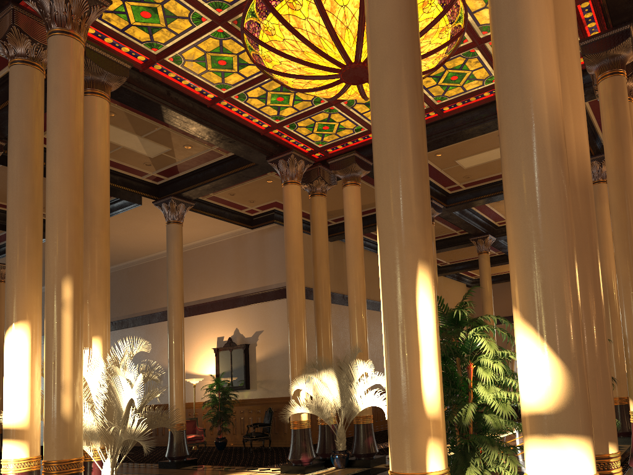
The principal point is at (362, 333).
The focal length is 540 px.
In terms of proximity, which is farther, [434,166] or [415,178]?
[434,166]

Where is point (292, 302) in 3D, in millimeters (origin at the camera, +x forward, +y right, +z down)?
(9892, -1225, -574)

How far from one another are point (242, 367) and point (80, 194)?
32.8ft

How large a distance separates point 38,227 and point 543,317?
5739 millimetres

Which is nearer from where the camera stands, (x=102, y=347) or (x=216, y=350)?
(x=102, y=347)

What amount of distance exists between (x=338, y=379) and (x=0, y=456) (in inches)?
471

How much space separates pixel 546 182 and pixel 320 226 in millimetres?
8255

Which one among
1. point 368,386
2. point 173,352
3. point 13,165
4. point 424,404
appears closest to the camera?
point 424,404

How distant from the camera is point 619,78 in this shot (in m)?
7.11

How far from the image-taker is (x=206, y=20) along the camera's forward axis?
680 centimetres

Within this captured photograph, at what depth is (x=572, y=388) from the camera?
2697mm

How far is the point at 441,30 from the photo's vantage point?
6845 millimetres

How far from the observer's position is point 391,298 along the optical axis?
3.24 m

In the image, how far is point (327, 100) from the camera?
8339mm

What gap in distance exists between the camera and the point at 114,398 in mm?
6004

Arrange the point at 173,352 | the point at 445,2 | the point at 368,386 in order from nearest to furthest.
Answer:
the point at 445,2 < the point at 368,386 < the point at 173,352

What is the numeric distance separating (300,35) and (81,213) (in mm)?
3347

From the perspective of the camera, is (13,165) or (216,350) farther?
(216,350)

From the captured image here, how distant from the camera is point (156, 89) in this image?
8.04 metres

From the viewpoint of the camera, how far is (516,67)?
9.52 feet

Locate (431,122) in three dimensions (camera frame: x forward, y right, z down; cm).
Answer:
(979, 128, -383)

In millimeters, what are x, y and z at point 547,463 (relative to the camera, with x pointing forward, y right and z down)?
(2698, 956, 653)

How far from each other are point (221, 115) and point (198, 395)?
952cm
